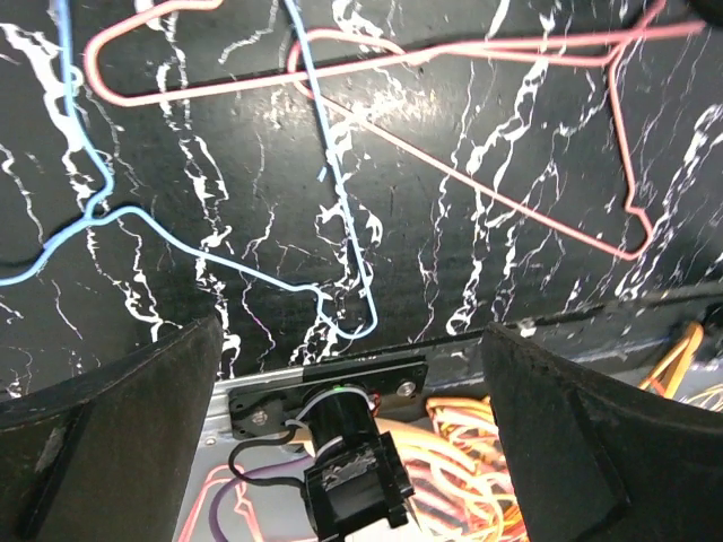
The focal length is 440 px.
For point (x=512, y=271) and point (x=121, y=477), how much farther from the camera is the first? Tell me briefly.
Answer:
The gap is 32.4 centimetres.
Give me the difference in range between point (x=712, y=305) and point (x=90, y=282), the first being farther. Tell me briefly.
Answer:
It's 28.0 centimetres farther away.
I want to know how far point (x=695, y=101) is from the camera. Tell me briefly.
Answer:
About 35.3 centimetres.
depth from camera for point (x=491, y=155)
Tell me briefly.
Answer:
It's about 32.6 centimetres away.
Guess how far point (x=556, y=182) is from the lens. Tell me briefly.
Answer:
36.1 centimetres.
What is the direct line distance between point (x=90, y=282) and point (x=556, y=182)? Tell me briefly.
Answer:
~35.7 centimetres
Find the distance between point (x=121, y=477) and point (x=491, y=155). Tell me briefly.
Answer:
Approximately 30.9 centimetres.
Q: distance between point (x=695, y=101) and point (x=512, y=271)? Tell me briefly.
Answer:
They're about 19.7 centimetres apart.
